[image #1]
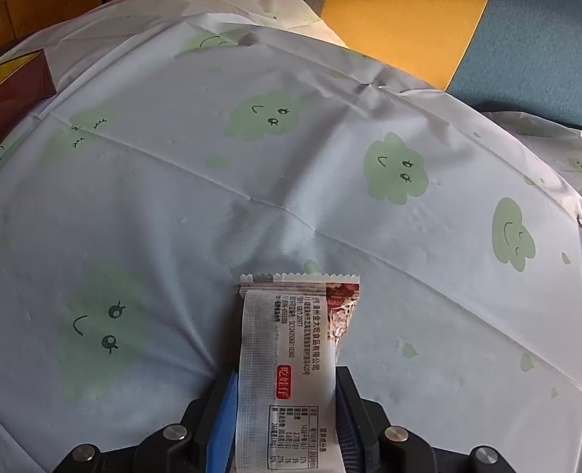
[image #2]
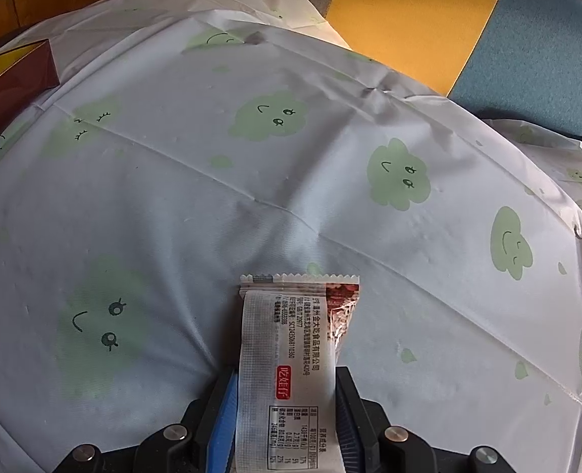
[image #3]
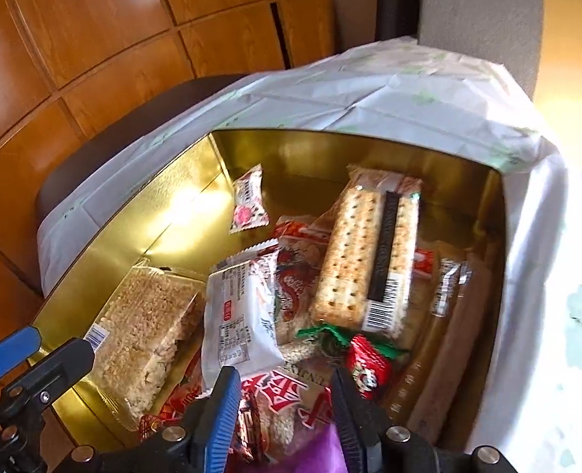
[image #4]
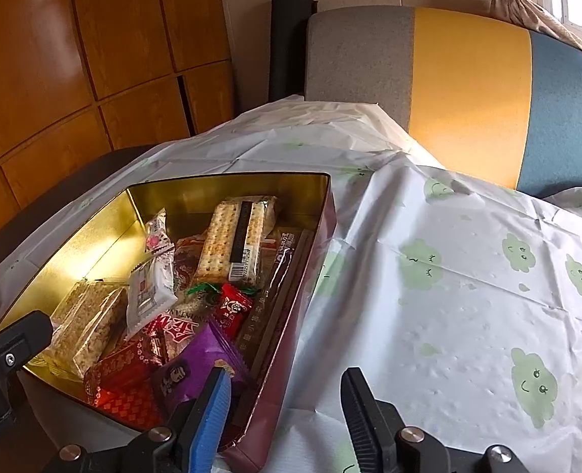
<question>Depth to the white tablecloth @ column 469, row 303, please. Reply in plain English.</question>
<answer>The distance from the camera to the white tablecloth @ column 469, row 303 is 0.228 meters.</answer>
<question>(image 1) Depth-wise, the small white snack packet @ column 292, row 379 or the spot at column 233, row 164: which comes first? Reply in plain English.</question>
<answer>Between the small white snack packet @ column 292, row 379 and the spot at column 233, row 164, the one closer to the camera is the small white snack packet @ column 292, row 379.</answer>
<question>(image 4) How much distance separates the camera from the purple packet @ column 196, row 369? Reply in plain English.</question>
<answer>The purple packet @ column 196, row 369 sits 0.153 meters from the camera.</answer>
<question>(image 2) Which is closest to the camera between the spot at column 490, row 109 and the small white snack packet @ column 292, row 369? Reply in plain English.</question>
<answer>In the depth comparison of the spot at column 490, row 109 and the small white snack packet @ column 292, row 369, the closer one is the small white snack packet @ column 292, row 369.</answer>
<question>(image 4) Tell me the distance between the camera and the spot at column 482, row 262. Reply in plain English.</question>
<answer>The spot at column 482, row 262 sits 0.269 meters from the camera.</answer>
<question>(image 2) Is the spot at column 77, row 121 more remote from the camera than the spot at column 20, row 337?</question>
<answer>yes</answer>
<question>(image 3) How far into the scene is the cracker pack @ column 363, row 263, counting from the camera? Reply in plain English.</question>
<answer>The distance from the camera to the cracker pack @ column 363, row 263 is 0.165 meters.</answer>
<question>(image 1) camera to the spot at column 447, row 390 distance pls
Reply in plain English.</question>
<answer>The range from the camera to the spot at column 447, row 390 is 0.120 meters.</answer>
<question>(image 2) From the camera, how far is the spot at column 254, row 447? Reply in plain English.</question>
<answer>From where the picture was taken, the spot at column 254, row 447 is about 0.091 meters away.</answer>
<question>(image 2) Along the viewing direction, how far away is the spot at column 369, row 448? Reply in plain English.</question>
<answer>Relative to the camera, the spot at column 369, row 448 sits at a depth of 0.064 meters.</answer>
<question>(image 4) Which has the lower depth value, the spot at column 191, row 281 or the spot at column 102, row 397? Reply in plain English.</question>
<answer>Of the spot at column 191, row 281 and the spot at column 102, row 397, the lower depth value goes to the spot at column 102, row 397.</answer>
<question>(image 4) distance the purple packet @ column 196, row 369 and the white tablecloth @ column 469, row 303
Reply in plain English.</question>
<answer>Between the purple packet @ column 196, row 369 and the white tablecloth @ column 469, row 303, the distance is 0.218 meters.</answer>
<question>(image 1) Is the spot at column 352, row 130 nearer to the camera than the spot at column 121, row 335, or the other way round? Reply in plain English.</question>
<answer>Checking the spot at column 121, row 335 against the spot at column 352, row 130, the one with less depth is the spot at column 121, row 335.</answer>
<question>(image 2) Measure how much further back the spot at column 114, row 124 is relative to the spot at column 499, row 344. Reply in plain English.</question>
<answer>The additional distance from the camera to the spot at column 114, row 124, beyond the spot at column 499, row 344, is 0.036 meters.</answer>
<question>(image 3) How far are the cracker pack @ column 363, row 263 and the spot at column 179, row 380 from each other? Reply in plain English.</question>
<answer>The spot at column 179, row 380 lies at a distance from the cracker pack @ column 363, row 263 of about 0.135 meters.</answer>
